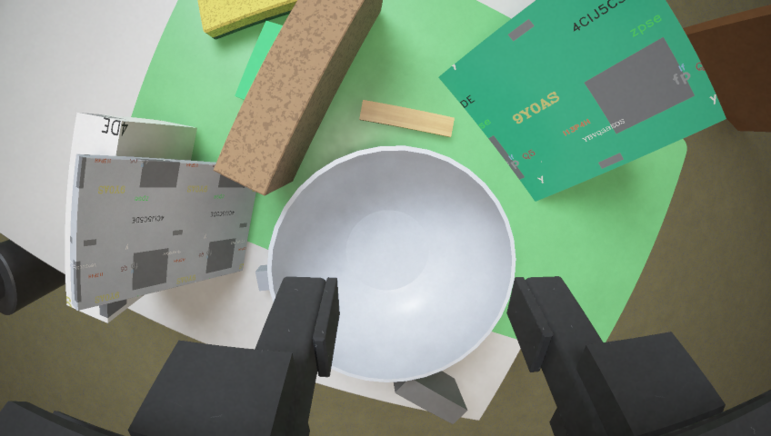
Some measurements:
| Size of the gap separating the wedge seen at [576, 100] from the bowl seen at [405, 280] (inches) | 2.5 |
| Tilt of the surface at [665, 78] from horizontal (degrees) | 49 |
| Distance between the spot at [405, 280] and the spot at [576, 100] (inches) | 8.1 |
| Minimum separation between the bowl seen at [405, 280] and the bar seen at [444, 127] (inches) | 1.5 |
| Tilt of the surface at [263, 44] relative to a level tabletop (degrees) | 0 |
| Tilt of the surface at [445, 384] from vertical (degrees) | 0 |
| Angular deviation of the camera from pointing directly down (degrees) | 11 |
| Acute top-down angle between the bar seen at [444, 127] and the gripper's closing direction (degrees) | 10 |
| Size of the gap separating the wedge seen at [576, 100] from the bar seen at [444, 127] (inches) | 0.5 |
